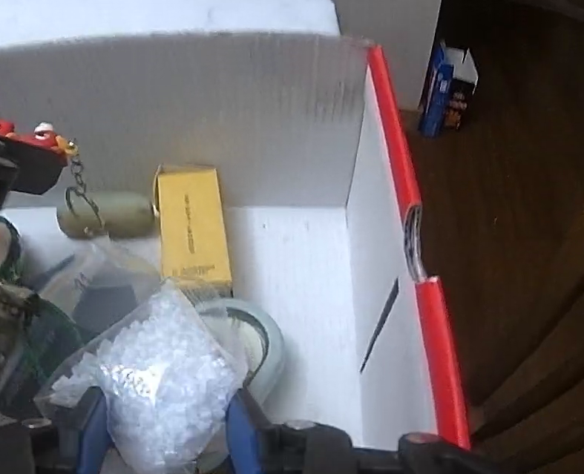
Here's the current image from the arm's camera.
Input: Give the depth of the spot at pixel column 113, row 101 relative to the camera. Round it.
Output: 25 cm.
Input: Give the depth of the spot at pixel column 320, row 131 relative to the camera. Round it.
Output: 27 cm.
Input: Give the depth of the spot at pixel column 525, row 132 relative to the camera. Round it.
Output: 158 cm.
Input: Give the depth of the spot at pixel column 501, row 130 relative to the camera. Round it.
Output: 156 cm.
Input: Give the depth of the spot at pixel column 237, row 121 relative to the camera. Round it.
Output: 26 cm.
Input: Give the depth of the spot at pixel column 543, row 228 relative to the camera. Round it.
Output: 135 cm.
